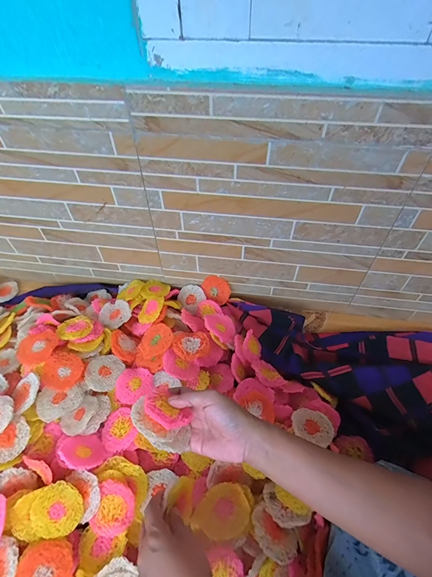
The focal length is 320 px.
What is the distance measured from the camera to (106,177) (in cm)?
49.9

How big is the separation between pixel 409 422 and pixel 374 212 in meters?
0.345

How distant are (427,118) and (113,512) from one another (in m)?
0.636

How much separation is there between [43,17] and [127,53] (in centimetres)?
9.7

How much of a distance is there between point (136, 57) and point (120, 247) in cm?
32.5

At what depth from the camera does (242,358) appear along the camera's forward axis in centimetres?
55.9

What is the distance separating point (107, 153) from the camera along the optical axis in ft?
1.528

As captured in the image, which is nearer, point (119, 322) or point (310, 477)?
point (310, 477)

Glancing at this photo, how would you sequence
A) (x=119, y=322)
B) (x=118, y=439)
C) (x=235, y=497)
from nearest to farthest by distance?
(x=235, y=497)
(x=118, y=439)
(x=119, y=322)

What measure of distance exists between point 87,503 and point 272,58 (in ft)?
2.017

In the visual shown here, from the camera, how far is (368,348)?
0.613m

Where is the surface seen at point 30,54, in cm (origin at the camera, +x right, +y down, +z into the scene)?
(-23.0, -28.9, 39.0)

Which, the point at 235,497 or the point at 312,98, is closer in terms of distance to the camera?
the point at 312,98

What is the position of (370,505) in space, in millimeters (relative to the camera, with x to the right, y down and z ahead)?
(161, 226, 329)

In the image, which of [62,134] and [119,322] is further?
[119,322]

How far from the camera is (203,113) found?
403 mm

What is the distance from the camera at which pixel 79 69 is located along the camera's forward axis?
393mm

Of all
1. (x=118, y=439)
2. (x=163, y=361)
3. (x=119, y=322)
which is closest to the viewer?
(x=118, y=439)

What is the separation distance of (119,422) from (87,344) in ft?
0.487

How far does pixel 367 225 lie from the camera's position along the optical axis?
1.614ft

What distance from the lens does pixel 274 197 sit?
48.0cm

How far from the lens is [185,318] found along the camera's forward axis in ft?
1.939

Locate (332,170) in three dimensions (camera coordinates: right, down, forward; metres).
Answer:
(0.160, -0.161, 0.431)
